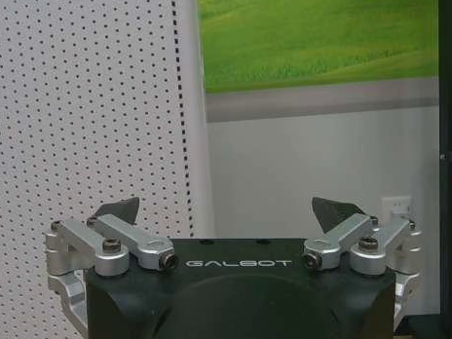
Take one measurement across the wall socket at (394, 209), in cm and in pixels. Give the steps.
True size ≈ 8.2 cm
Edge pixels: (382, 210), (411, 208)
Size in the image = √((411 − 382)² + (210 − 208)²) = 29 px
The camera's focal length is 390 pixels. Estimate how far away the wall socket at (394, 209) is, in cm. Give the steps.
Distance from the camera = focal length × true size ÷ size in the image = 390 × 8.2 ÷ 29 = 110.3 cm
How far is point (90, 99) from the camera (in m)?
0.59
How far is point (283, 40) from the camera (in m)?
1.07
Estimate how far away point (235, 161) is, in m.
1.12
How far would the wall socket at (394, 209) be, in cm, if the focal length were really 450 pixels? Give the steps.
Distance from the camera = focal length × true size ÷ size in the image = 450 × 8.2 ÷ 29 = 127.2 cm
